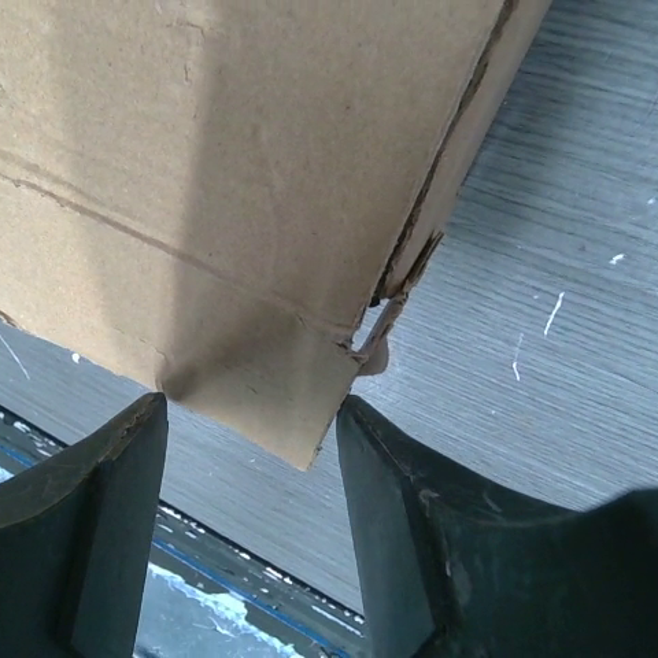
How far away does the cardboard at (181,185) sit from the point where this was shot (mm)? Digits only.
106
Estimate the left/right move needed to align the gripper with the cardboard. I need it in mm. Digits only. Count left as positive.
12
